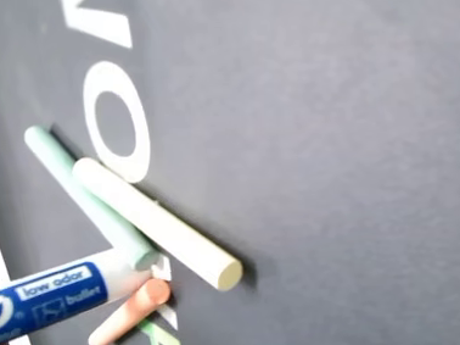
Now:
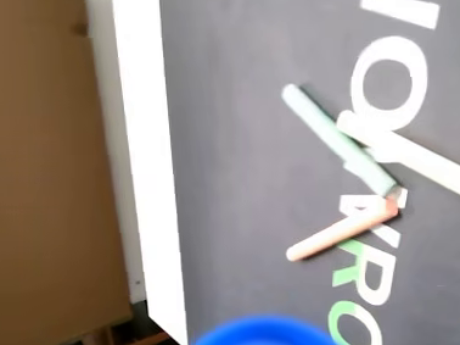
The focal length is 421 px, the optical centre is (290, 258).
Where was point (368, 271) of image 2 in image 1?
out of view
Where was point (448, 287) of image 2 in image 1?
out of view
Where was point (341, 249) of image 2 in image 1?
[139, 329]
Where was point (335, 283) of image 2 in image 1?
out of view
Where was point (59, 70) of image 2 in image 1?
out of view
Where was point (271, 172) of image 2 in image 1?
[59, 231]
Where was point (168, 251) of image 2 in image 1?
hidden
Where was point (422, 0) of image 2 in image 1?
[115, 11]
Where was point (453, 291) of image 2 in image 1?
out of view
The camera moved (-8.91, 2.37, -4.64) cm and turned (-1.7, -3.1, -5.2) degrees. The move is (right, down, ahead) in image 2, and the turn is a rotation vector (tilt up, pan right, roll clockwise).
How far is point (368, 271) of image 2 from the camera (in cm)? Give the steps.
Match in image 1: out of view, so can't triangulate
Estimated depth ≈ 22.7 cm
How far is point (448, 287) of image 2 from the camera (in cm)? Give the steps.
Match in image 1: out of view, so can't triangulate
Estimated depth ≈ 19.5 cm
